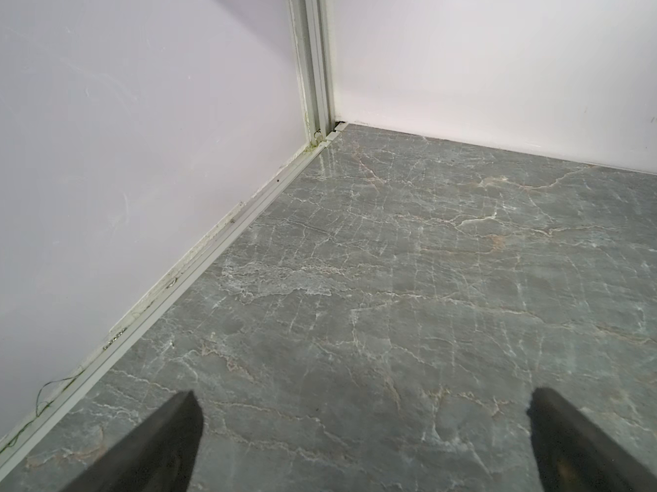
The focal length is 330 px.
Q: Find the distance between the surface at (503, 232) and the camera. (Unit: millimetres)
A: 284 millimeters
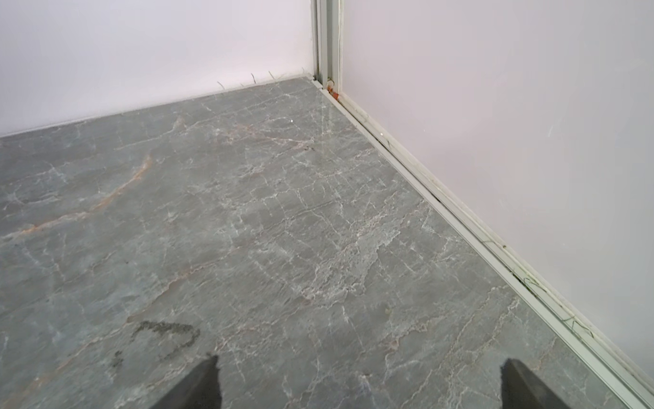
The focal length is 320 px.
Q: Find the distance between the surface at (90, 231) and the camera. (Unit: millimetres)
A: 284 millimeters
